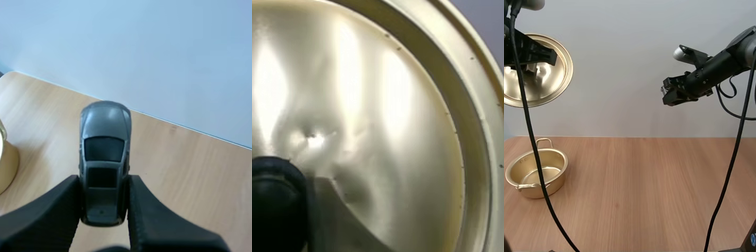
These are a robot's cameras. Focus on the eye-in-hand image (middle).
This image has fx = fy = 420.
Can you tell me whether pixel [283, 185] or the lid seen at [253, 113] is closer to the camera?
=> pixel [283, 185]
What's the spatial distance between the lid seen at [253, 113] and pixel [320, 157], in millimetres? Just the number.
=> 28
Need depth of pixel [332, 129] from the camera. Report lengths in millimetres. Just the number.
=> 143
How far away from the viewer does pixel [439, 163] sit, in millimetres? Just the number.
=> 151
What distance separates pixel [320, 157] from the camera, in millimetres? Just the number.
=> 142
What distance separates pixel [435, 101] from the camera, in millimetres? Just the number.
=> 150
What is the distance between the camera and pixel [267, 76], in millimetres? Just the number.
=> 138
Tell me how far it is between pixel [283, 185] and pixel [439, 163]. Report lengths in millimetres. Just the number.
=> 60
